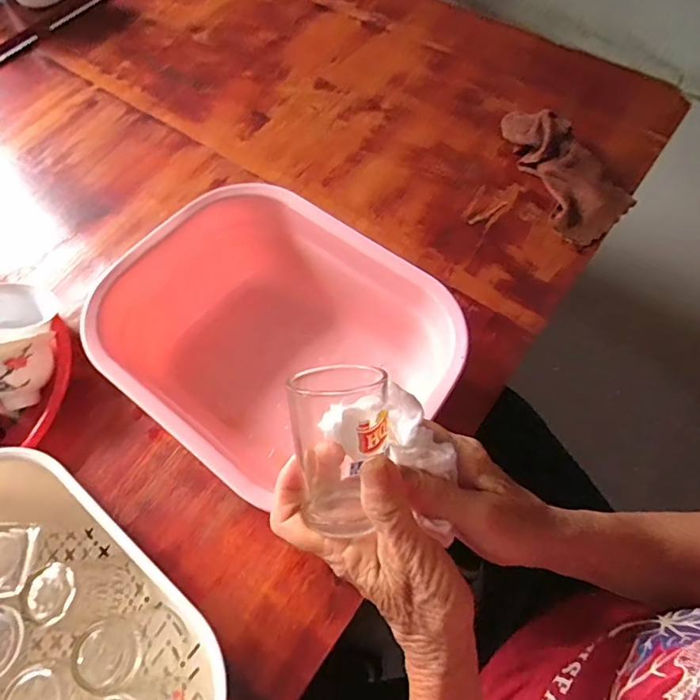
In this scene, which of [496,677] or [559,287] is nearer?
[496,677]

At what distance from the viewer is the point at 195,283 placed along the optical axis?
51.3 cm

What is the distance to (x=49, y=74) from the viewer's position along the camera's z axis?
776mm

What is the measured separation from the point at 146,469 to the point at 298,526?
0.274 meters

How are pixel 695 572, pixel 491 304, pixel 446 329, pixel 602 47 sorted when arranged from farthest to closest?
pixel 602 47, pixel 491 304, pixel 446 329, pixel 695 572

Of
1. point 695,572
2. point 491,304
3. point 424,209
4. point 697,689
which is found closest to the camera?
point 697,689

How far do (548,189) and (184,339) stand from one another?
46.2 centimetres

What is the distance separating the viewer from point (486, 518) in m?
0.274

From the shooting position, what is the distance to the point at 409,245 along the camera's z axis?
58.9 centimetres

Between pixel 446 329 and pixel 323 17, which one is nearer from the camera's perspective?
pixel 446 329

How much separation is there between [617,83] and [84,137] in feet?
2.463

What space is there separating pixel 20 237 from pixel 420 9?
26.89 inches

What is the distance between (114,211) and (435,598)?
0.587m

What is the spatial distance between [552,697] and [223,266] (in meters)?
0.455

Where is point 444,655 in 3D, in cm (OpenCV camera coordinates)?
(4.7, 15.1, 25.3)

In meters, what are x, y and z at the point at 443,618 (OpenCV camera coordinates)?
(0.046, 0.132, 0.250)

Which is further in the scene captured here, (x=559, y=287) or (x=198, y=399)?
(x=559, y=287)

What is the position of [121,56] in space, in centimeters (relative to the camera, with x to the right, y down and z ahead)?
(-35.4, -45.4, 78.9)

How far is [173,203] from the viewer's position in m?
0.632

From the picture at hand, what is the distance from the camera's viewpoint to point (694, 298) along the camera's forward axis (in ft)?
5.020

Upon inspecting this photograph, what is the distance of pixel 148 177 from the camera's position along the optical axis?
0.665 metres

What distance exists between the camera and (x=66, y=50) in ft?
2.657

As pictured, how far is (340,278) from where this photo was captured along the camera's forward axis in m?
0.508
